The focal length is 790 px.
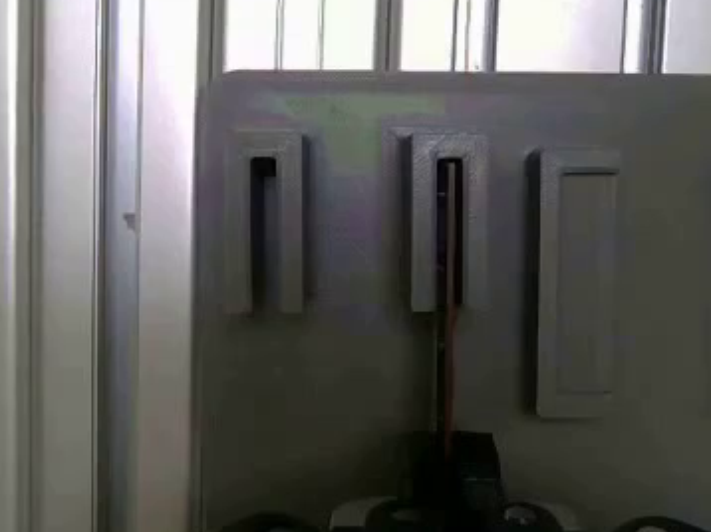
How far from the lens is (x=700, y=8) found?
0.18m

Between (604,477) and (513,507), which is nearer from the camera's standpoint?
(513,507)

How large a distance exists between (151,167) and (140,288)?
0.090 ft

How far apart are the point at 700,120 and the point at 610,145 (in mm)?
21

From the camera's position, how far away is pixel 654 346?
6.93 inches

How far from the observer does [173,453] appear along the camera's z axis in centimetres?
18.4

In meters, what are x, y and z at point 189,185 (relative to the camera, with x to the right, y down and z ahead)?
(-0.037, -0.018, 0.178)

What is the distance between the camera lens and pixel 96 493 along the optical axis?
185mm

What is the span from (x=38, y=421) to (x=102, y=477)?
1.9cm

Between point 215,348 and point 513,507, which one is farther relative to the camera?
point 215,348

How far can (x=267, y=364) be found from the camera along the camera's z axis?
175mm

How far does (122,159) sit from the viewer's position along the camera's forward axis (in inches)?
7.01

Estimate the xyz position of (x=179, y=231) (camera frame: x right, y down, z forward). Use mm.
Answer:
(-40, -8, 179)

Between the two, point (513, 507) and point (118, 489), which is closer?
point (513, 507)

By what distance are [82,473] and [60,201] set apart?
0.06 m

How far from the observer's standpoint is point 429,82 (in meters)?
0.17

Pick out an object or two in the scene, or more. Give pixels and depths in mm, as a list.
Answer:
- grey tray [324, 417]: 176 mm

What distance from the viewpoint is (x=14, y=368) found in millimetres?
181
